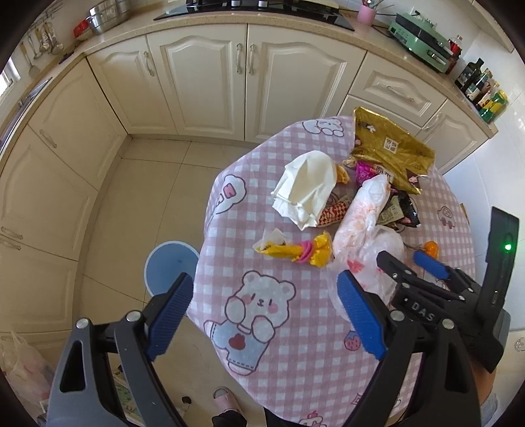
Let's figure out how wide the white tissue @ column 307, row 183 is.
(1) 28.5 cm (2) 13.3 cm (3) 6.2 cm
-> (3) 6.2 cm
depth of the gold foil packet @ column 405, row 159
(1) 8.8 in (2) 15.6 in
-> (1) 8.8 in
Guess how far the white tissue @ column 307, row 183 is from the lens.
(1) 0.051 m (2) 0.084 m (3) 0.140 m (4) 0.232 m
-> (4) 0.232 m
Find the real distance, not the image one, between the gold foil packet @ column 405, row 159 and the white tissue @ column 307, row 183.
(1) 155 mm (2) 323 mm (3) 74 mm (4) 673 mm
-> (1) 155 mm
